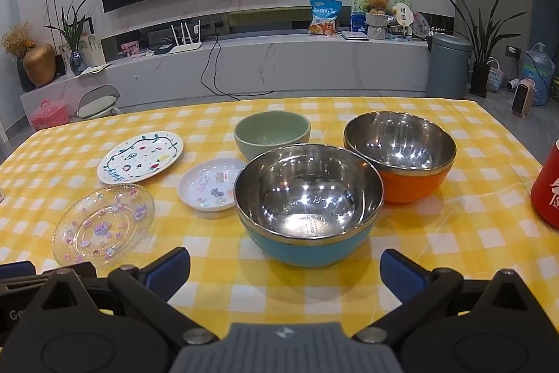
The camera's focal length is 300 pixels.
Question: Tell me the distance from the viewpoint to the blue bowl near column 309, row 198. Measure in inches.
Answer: 11.1 in.

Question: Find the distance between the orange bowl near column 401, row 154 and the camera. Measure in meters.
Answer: 0.329 m.

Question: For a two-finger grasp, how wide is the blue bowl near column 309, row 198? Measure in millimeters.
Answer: 115 mm.

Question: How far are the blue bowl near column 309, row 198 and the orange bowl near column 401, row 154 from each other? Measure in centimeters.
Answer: 13.2 cm.

